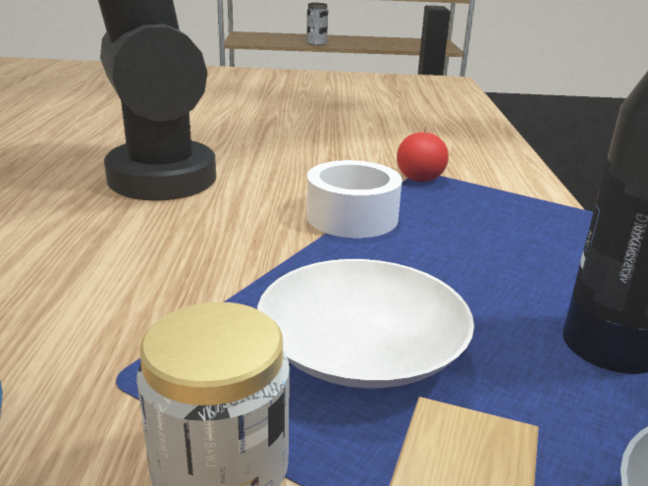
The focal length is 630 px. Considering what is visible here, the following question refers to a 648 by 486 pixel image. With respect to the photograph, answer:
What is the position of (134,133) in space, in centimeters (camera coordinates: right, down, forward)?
(-21.4, -12.4, 71.3)

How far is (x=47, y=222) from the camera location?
660 mm

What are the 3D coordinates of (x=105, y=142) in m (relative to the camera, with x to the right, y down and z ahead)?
(-0.308, -0.141, 0.893)

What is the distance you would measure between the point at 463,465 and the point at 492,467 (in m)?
0.012

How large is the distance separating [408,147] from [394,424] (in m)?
0.435

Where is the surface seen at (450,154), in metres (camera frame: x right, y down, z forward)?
(0.182, -0.127, 0.902)

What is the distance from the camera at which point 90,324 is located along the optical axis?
1.638ft

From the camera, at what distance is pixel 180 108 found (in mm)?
690

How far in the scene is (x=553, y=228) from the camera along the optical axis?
2.254ft

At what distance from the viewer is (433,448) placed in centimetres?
27.2

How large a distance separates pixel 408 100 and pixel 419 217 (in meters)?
0.528

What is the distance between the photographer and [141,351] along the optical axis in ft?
1.038

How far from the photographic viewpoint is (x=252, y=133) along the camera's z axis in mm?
959

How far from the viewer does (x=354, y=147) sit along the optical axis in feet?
2.998

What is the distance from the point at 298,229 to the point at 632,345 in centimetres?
34.2

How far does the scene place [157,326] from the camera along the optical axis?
33.5 cm
